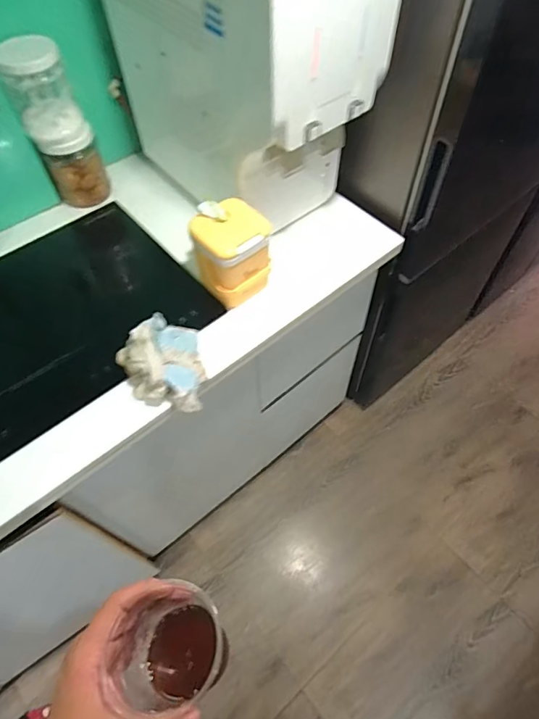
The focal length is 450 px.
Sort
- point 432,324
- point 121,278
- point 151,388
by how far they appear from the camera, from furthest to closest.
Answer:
point 432,324, point 121,278, point 151,388

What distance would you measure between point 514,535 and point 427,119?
4.557ft

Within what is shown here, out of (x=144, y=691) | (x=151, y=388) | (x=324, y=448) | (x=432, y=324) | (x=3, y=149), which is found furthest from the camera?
(x=432, y=324)

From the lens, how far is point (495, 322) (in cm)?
204.3

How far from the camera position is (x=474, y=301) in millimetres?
1836

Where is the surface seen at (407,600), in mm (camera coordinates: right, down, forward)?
(435, 760, 1425)

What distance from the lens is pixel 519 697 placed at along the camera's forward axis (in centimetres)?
128.4

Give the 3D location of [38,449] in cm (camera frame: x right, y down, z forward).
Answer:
(-38.9, 15.1, 76.1)

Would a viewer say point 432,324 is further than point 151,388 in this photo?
Yes

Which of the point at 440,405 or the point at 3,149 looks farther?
the point at 440,405

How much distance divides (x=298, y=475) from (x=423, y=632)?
602 millimetres

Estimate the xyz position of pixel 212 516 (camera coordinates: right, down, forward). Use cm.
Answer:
(-19.4, 53.6, 154.5)

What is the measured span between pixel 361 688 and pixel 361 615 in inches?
7.27

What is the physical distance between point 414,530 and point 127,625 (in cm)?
135.0

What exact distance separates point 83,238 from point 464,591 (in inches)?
59.88

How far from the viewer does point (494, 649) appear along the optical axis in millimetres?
1341

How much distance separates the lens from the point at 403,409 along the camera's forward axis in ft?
5.923

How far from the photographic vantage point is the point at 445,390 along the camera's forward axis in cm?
184.0

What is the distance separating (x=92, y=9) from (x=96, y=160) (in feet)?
1.227

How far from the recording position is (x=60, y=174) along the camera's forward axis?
1038mm

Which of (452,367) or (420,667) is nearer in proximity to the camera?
(420,667)

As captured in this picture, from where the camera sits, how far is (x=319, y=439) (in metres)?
1.701

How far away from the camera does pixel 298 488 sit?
1.599 metres
